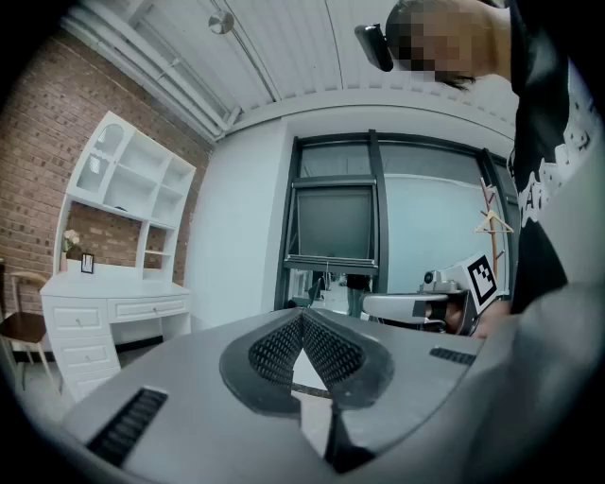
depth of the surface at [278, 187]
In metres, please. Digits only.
1.27

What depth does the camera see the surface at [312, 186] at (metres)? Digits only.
1.43

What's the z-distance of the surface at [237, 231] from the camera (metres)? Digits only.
1.24

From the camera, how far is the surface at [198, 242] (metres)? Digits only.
1.41

